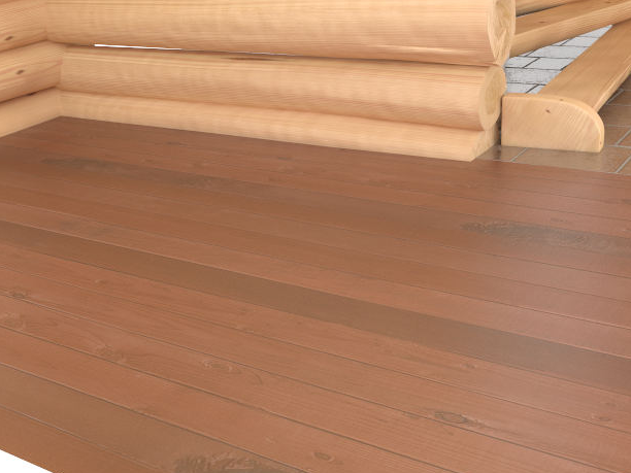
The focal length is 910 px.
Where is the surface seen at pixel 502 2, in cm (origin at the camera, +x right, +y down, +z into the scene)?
(94, -118, 471)

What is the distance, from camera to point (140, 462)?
252 centimetres

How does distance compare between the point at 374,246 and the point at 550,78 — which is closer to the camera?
the point at 374,246

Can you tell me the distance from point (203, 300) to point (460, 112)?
1.98 metres

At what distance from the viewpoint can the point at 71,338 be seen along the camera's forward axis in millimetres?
3226

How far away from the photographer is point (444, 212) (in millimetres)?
4178

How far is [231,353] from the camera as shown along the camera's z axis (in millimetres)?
3070

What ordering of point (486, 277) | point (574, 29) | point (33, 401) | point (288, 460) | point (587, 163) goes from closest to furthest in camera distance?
point (288, 460), point (33, 401), point (486, 277), point (587, 163), point (574, 29)

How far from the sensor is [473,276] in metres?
3.54

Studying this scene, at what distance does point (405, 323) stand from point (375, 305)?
6.9 inches

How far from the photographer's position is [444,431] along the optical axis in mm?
2606

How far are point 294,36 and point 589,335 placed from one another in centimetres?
273

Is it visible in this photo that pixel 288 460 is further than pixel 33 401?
No

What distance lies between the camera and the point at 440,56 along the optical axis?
4.79 metres

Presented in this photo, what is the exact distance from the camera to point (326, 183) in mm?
4640

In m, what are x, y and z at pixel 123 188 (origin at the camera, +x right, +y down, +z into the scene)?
(-1.02, -0.26, 4.77)

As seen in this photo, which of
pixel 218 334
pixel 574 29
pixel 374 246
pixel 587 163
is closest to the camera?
pixel 218 334

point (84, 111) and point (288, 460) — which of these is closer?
point (288, 460)

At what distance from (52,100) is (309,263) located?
11.0 feet

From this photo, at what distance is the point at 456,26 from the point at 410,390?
93.5 inches

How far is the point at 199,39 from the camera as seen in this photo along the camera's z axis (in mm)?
5535

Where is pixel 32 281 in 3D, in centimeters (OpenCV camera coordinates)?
(-117, 19, 371)

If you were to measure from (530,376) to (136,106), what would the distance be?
3.85m
